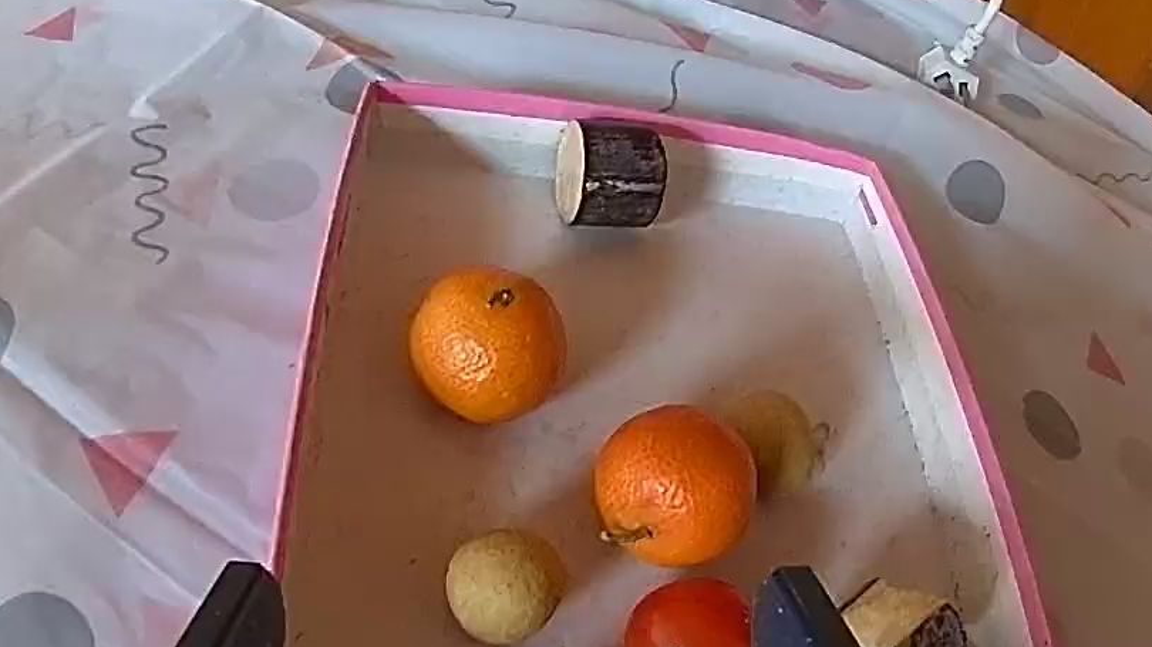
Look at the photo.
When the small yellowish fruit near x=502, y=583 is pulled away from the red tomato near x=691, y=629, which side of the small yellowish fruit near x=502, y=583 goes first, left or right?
left
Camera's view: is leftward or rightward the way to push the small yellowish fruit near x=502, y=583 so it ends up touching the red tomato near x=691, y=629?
rightward
